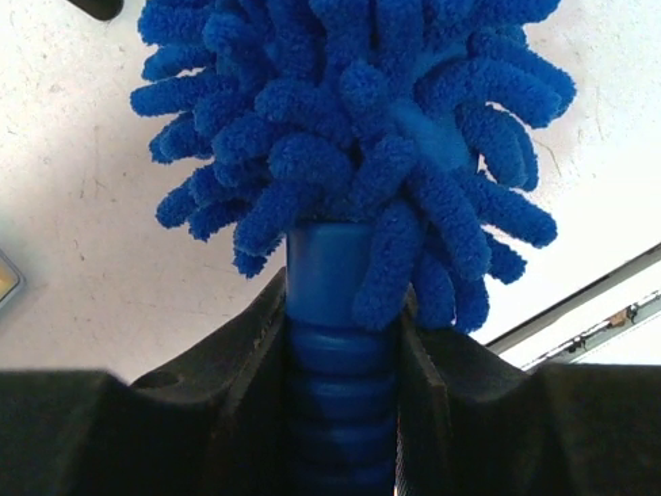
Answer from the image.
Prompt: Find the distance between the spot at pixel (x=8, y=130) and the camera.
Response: Depth: 23.8 cm.

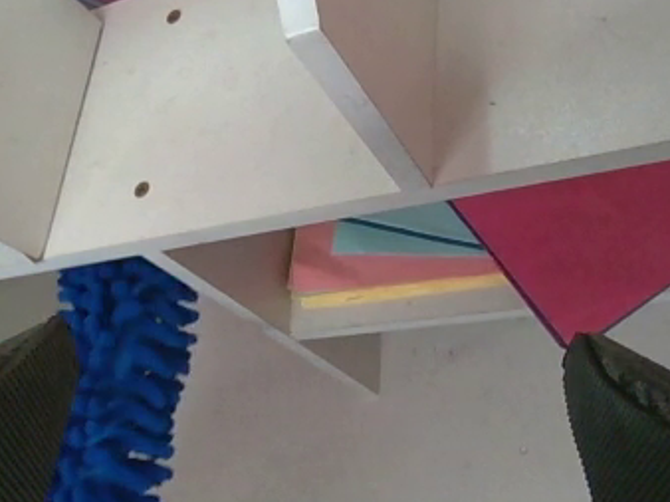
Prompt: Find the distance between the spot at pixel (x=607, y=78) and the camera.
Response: Depth: 25.8 cm.

